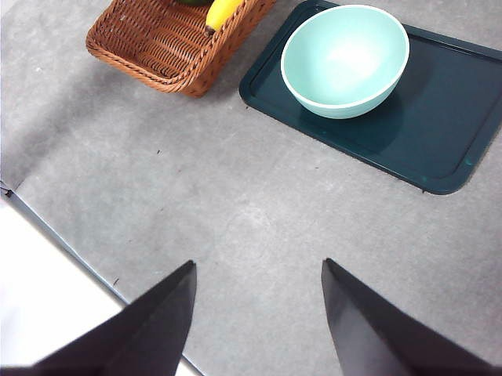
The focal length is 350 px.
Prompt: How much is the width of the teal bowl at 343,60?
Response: Best guess: 12.0 centimetres.

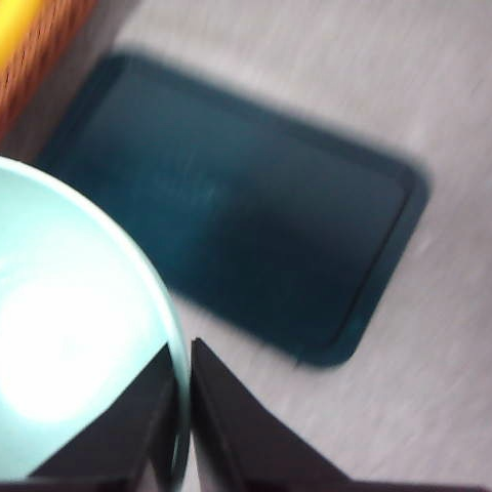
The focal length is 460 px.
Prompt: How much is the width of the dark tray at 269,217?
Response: Best guess: 15.0 centimetres.

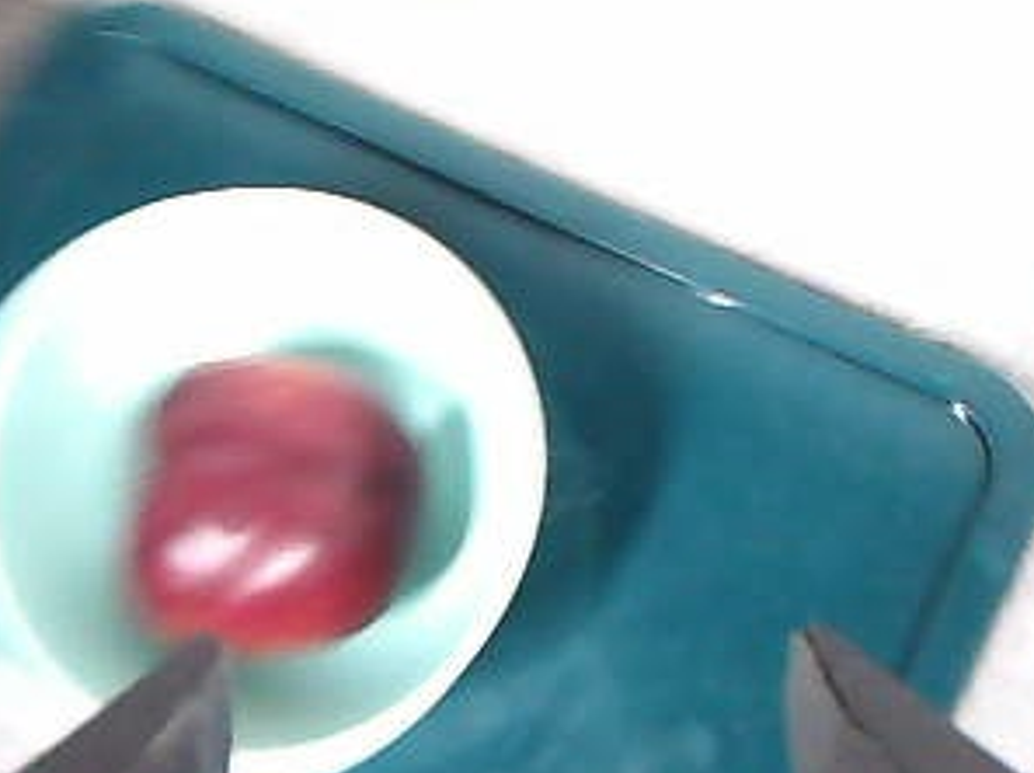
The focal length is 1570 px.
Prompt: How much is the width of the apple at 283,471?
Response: Best guess: 5.5 centimetres.

